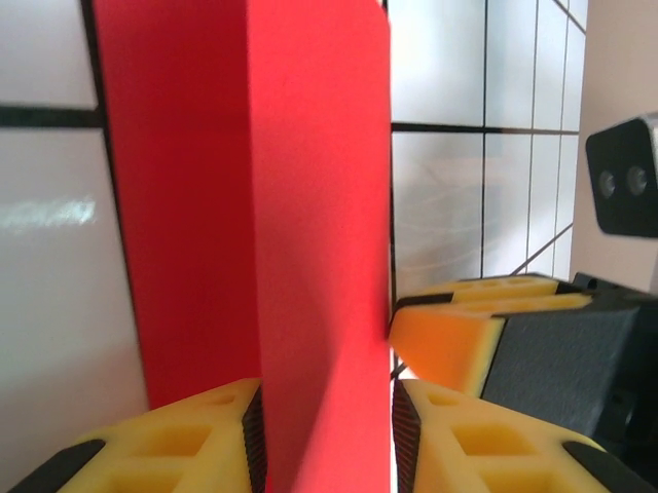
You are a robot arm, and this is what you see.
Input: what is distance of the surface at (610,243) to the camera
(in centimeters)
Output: Approximately 49.3 cm
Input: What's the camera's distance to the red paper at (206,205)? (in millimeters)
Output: Approximately 81 mm
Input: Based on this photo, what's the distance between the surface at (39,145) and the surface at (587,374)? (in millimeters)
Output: Approximately 142 mm
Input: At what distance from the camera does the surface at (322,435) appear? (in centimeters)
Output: Approximately 10.7 cm
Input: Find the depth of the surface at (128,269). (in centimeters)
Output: Approximately 8.2 cm
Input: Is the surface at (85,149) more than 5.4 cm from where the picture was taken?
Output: Yes
